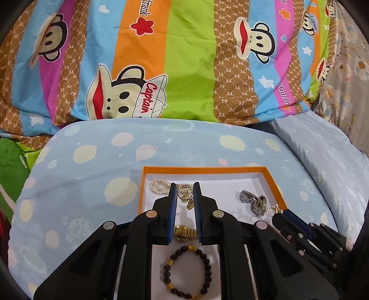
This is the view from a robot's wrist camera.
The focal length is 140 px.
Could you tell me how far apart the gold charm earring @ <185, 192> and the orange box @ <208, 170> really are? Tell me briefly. Just about 1.9 in.
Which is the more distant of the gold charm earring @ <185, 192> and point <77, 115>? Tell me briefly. Probably point <77, 115>.
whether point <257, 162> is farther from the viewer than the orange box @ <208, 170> Yes
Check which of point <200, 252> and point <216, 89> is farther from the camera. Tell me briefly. I'd go with point <216, 89>.
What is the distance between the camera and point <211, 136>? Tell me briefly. Roughly 12.3 in from the viewpoint.
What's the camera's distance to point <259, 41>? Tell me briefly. Close to 13.9 in.
